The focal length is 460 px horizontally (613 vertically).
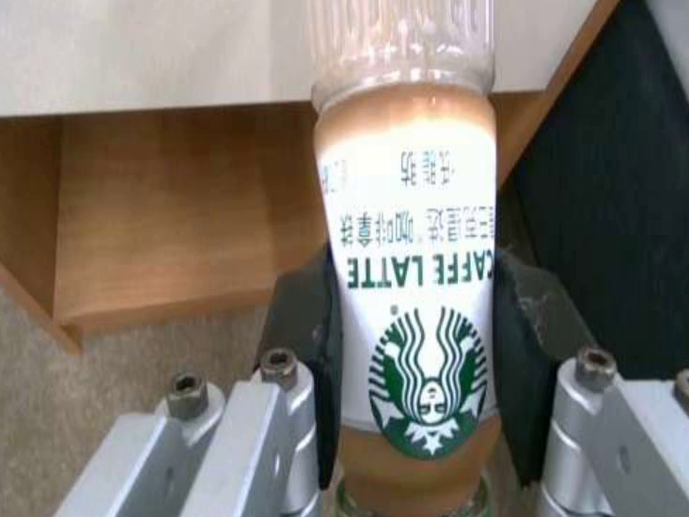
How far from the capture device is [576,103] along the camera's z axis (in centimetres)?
38.0

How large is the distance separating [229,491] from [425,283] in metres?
0.056

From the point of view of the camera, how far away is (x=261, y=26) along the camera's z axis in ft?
0.784

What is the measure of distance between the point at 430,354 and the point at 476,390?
1.4cm

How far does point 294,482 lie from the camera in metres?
0.084

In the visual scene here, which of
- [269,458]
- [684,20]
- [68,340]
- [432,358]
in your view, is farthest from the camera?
[68,340]

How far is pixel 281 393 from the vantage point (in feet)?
0.252

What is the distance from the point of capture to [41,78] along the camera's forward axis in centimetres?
24.2

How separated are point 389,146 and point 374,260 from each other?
19 mm

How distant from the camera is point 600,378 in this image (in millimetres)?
78

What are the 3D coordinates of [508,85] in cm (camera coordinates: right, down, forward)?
(11.8, -9.3, 32.5)

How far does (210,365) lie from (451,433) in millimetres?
429

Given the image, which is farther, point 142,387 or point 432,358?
point 142,387

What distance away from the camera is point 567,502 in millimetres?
84

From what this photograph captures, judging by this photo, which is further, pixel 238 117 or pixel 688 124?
pixel 238 117

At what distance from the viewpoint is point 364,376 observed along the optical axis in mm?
106

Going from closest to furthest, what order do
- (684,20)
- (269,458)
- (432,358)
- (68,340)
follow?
(269,458), (432,358), (684,20), (68,340)

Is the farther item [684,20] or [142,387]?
[142,387]

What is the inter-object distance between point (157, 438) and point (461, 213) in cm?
7.0

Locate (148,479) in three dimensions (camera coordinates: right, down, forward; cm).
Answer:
(-2.9, 2.5, 6.9)

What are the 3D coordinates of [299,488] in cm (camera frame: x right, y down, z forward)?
(-0.8, 3.2, 8.5)

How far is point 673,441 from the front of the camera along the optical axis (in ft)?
0.201

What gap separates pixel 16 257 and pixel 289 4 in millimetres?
284
